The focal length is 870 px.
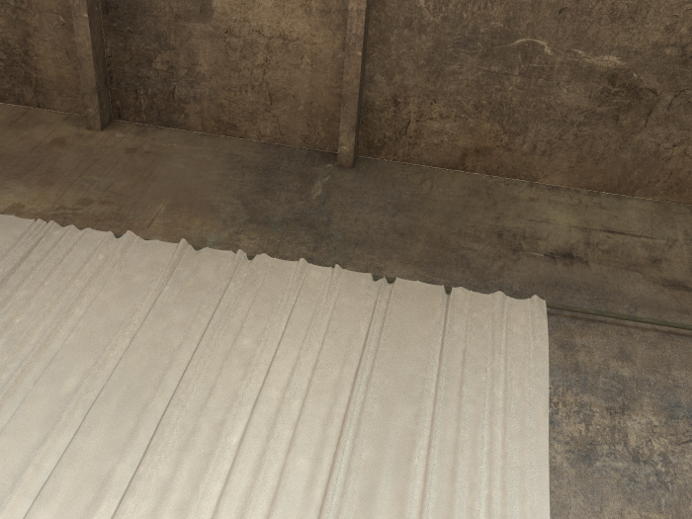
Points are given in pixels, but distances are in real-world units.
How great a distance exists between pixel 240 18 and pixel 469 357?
17.2 ft

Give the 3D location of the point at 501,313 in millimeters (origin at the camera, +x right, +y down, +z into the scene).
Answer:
(1475, 515, 8228)

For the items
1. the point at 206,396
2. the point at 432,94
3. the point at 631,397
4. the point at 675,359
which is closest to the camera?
the point at 206,396

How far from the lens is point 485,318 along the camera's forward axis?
8181 millimetres

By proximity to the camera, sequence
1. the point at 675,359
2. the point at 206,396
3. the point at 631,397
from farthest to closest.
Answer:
the point at 675,359 > the point at 631,397 > the point at 206,396

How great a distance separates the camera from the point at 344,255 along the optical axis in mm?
9234

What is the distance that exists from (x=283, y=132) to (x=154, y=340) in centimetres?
446

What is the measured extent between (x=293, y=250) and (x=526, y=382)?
3024 mm

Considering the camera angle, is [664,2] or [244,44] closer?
[664,2]

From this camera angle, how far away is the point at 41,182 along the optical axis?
10.1m

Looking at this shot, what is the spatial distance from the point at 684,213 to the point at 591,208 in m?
1.15

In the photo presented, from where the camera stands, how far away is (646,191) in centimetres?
1083

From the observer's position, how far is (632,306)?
883 centimetres

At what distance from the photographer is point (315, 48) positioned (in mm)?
10660

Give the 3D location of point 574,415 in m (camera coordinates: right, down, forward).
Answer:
(1.97, 1.33, 7.33)

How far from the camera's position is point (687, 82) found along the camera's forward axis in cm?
1011

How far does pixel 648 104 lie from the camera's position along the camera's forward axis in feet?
33.8

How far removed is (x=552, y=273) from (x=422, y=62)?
9.86ft

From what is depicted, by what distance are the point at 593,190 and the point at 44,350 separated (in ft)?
22.5

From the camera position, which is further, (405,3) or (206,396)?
(405,3)

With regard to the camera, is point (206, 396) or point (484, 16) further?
point (484, 16)

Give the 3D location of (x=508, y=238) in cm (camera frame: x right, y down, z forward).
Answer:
(181, -22, 980)

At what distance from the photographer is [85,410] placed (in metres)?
6.75
